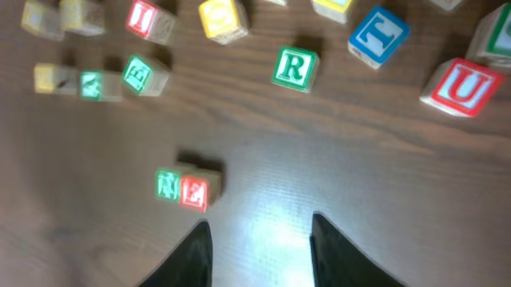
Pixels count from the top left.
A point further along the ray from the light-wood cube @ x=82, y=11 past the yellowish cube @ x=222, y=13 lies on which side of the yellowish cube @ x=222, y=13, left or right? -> right
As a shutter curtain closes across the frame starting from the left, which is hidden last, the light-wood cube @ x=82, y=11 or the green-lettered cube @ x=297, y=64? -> the green-lettered cube
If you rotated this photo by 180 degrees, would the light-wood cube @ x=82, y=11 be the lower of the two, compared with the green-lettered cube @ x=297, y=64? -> yes
